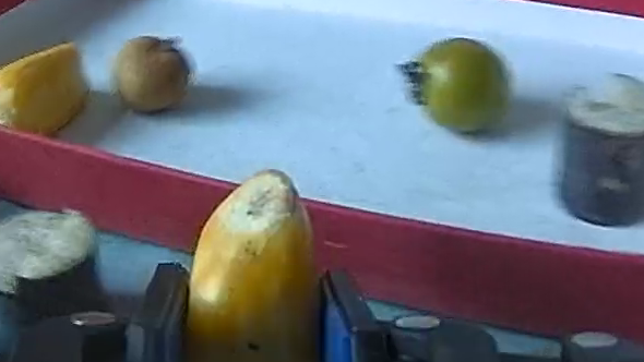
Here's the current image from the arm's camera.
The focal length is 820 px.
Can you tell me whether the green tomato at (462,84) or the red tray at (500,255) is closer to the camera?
red tray
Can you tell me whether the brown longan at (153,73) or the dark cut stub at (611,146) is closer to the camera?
dark cut stub
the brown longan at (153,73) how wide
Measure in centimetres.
3.0
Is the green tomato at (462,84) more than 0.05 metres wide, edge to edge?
no
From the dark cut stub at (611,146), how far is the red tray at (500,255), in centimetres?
6.1
